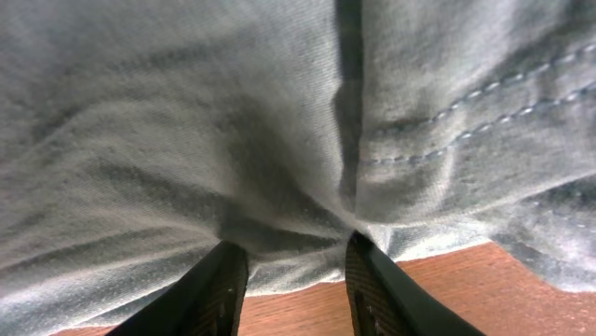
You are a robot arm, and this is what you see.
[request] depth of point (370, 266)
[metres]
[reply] 0.080 metres
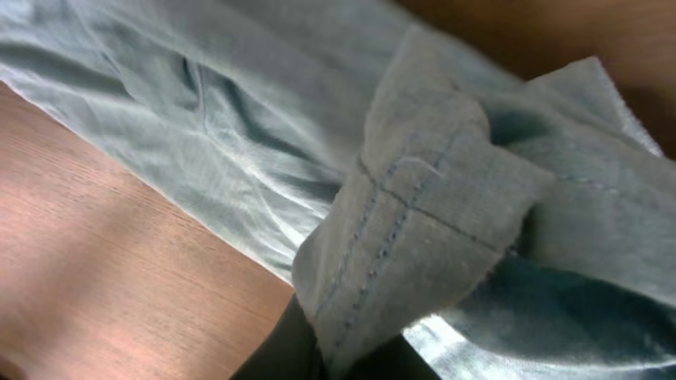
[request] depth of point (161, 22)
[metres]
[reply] 0.152 metres
